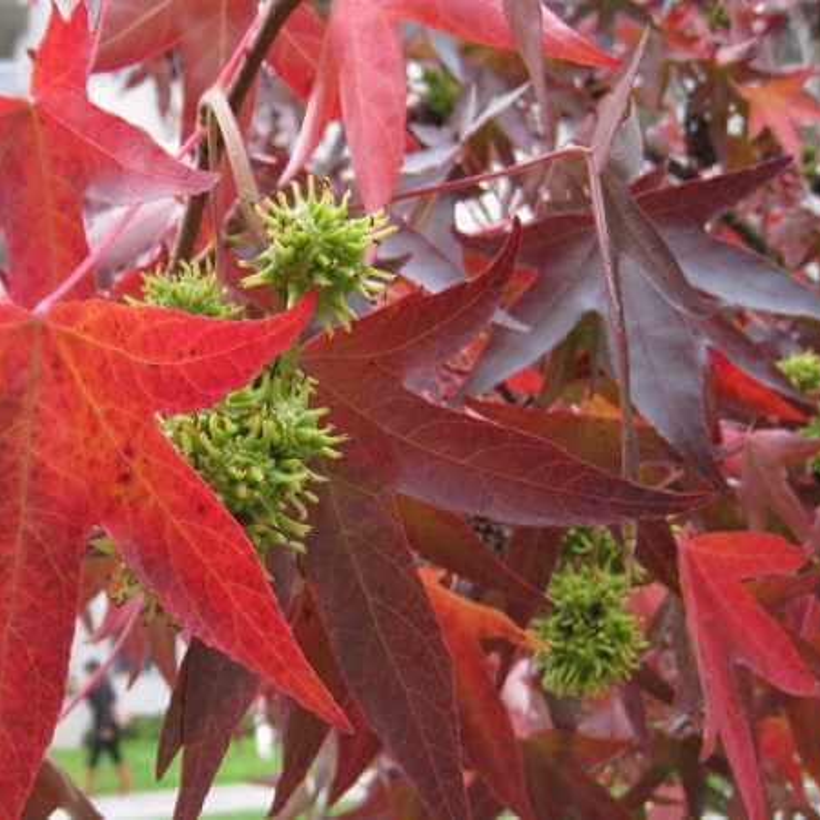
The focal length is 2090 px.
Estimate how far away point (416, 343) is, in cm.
41.2
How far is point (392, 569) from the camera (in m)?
0.404
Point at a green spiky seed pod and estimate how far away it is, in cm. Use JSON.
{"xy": [261, 454], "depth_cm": 39.3}
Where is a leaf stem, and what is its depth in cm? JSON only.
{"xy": [494, 174], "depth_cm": 46.0}
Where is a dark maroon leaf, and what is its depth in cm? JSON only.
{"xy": [653, 299], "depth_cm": 51.1}
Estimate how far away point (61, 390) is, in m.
0.394
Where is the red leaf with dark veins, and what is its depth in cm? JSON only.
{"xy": [456, 436], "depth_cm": 40.8}
